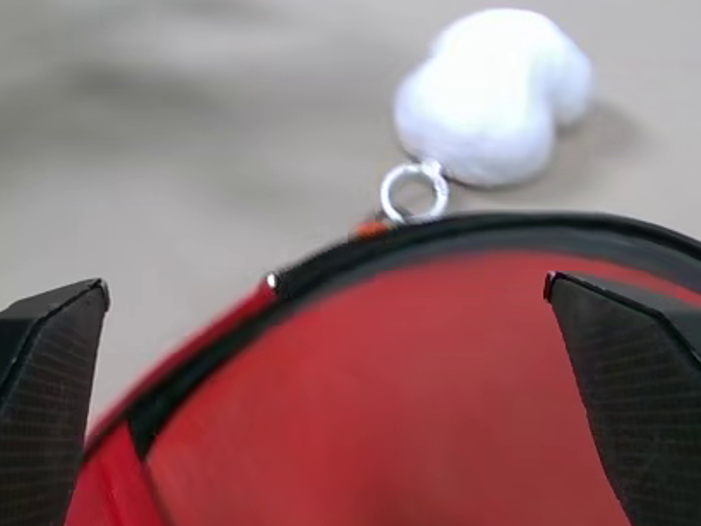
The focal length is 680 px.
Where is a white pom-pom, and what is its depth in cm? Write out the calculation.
Pixel: (503, 79)
Opposite edges: (442, 166), (552, 23)
Apparent span = sqrt((552 - 442)^2 + (166 - 23)^2) = 180 px
Real span: about 6.2 cm
Depth = focal length * real span / apparent span = 680 * 6.2 / 180 = 23.4 cm
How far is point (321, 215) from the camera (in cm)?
25.1
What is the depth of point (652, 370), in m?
0.078
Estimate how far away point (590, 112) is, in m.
0.283
